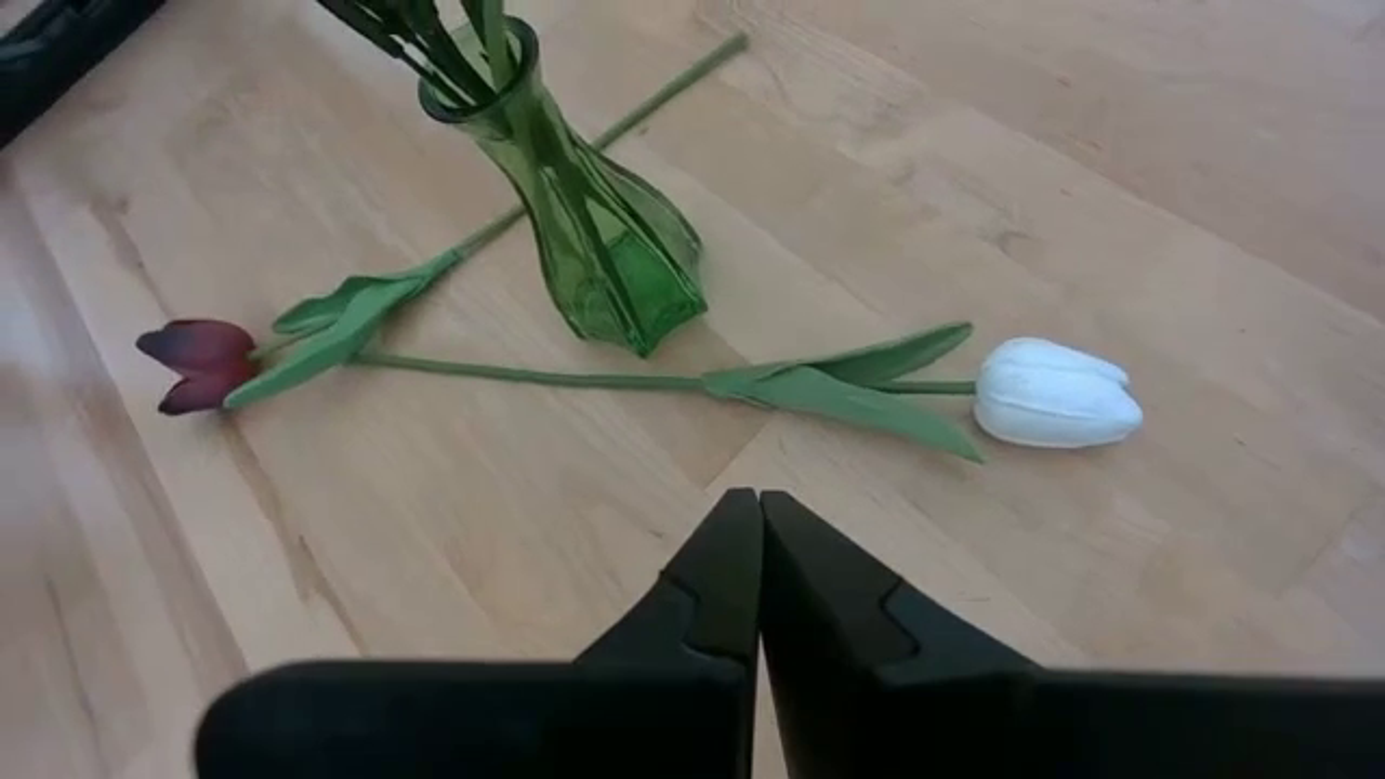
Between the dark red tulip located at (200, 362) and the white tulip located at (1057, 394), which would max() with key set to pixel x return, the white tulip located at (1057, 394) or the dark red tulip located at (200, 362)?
the white tulip

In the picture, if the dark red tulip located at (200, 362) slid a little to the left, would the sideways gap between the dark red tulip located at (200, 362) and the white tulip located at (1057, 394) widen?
yes

